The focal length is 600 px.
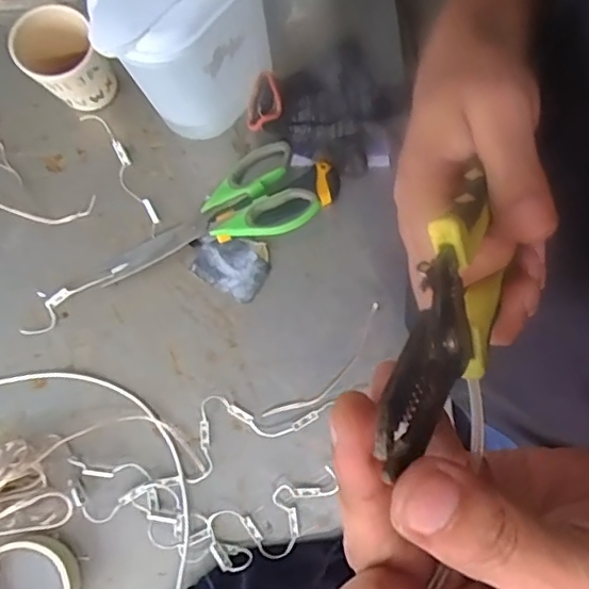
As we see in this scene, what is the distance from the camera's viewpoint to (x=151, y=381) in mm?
604

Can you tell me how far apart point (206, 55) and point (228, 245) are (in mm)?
187

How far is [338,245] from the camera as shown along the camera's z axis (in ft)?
2.03

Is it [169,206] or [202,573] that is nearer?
[202,573]

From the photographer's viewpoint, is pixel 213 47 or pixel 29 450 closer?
pixel 213 47

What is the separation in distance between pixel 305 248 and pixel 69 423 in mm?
278

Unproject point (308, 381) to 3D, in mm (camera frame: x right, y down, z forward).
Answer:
(17, 86, 599)

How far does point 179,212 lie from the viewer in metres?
0.64

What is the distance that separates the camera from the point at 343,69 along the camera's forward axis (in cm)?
63.1

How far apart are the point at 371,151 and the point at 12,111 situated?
1.205ft

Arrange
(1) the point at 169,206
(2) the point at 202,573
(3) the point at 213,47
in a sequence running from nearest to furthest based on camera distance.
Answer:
(3) the point at 213,47
(2) the point at 202,573
(1) the point at 169,206

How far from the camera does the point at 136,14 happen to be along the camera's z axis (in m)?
0.45

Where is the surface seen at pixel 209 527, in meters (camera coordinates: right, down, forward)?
(-0.075, 0.216, 0.581)

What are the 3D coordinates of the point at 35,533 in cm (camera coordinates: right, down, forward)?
(-22.2, 20.9, 57.4)

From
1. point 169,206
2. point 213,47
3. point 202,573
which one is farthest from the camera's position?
point 169,206

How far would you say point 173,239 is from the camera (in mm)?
629

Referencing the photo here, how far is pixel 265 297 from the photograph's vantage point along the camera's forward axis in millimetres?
615

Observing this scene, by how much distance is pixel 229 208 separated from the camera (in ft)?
1.98

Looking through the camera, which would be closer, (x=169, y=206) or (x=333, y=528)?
(x=333, y=528)

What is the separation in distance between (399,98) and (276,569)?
1.556ft

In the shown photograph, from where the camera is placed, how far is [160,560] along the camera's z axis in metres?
0.58

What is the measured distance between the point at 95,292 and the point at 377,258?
0.28 metres

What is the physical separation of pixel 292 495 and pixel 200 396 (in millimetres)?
129
